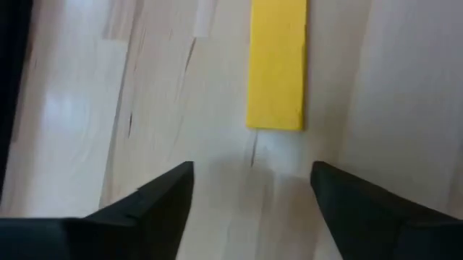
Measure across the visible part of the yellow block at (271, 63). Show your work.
Real size ≈ 2.6 cm
Endpoints: (250, 62), (305, 65)
Size in the image = √((305 − 250)² + (65 − 62)²) = 55 px
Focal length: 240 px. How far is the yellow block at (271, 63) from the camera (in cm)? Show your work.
Distance = focal length × real size / size in the image = 240 × 2.6 / 55 = 11.3 cm
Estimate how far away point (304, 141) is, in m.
0.110
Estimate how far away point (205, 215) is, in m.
0.125
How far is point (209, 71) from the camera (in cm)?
12.6
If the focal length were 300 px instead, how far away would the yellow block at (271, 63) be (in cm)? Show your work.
Distance = focal length × real size / size in the image = 300 × 2.6 / 55 = 14.2 cm
